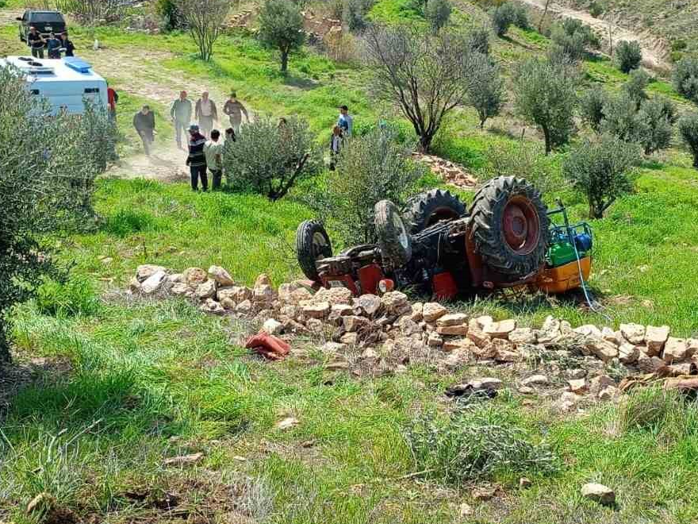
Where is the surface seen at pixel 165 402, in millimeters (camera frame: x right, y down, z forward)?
(-1362, 1050, 6313)

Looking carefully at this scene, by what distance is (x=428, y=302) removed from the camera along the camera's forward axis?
9.28 metres

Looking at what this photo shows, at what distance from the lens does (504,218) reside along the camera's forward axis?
10.3m

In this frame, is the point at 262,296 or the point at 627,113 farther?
the point at 627,113

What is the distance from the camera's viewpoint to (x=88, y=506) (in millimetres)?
4628

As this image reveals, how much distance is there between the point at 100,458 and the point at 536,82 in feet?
72.0

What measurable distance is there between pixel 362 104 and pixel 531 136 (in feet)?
19.3

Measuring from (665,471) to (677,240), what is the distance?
38.9 ft

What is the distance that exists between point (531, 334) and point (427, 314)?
1137mm

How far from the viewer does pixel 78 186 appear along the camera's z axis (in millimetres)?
12376

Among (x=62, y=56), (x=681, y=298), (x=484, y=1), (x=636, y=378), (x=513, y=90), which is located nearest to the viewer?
(x=636, y=378)

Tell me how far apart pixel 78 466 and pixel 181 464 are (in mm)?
710

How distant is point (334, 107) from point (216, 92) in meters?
3.51

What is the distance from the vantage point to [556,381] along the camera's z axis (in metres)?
7.41

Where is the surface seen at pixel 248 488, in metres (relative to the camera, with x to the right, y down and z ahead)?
(-0.58, 1.32, 4.87)

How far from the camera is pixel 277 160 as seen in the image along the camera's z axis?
1677 centimetres

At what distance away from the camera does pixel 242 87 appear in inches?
1013

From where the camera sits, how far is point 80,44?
29076mm

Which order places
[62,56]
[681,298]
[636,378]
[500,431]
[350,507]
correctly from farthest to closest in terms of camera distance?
[62,56], [681,298], [636,378], [500,431], [350,507]

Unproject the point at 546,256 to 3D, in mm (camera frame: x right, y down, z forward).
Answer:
(2675, -82, 10796)

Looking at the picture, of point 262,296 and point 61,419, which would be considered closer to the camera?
point 61,419

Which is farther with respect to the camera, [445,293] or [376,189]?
[376,189]

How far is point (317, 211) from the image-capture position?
14681 millimetres
